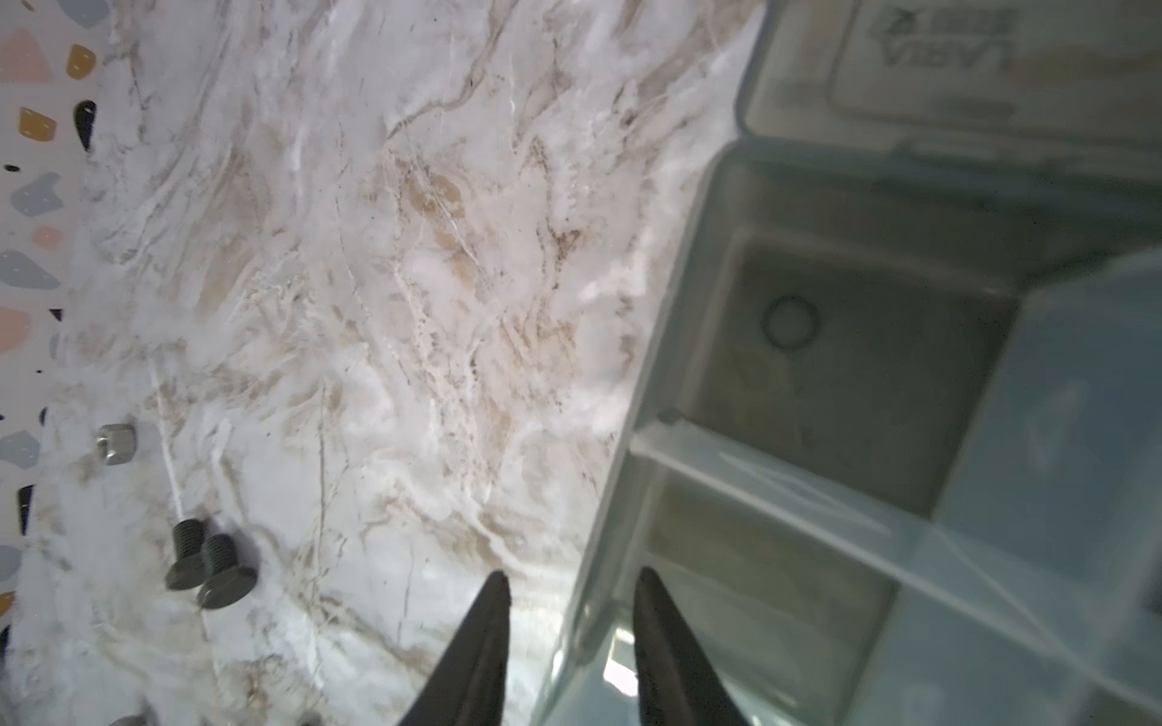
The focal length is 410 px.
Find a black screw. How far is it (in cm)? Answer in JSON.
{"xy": [232, 581], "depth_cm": 21.6}
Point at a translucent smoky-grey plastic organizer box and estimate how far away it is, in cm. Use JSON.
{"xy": [885, 485], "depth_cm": 11.2}
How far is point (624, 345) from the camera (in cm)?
14.6
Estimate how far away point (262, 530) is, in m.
0.227
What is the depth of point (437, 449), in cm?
17.9
